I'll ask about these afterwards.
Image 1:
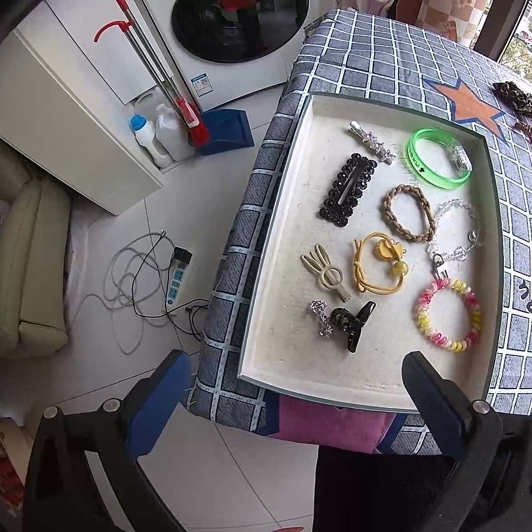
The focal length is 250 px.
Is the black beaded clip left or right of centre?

Right.

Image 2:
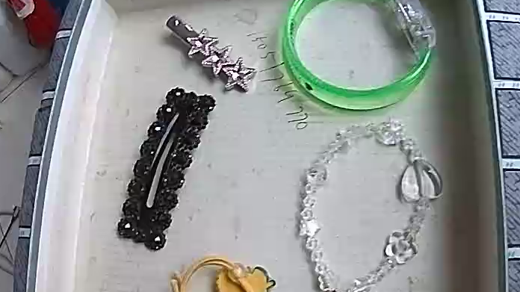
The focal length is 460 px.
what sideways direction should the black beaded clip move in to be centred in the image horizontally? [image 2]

Right.

